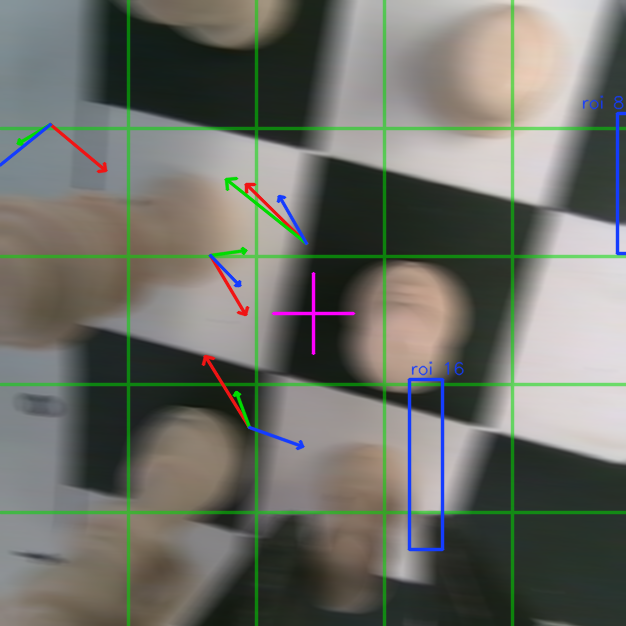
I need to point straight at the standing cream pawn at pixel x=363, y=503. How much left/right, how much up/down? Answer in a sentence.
The planar move that aligns the end effector with the standing cream pawn at pixel x=363, y=503 is 0.0 centimeters left and 0.6 centimeters up.
